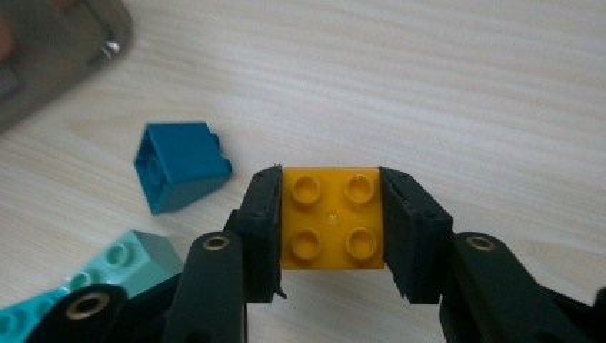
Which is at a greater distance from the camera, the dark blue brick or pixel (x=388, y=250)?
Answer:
dark blue brick
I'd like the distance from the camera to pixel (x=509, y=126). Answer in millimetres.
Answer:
157
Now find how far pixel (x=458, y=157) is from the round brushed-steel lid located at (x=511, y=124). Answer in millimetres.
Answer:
Not in view.
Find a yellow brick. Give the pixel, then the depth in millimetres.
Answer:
(x=330, y=217), 96 mm
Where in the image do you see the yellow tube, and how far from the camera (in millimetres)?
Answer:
Not in this picture.
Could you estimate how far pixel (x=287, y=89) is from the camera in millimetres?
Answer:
173
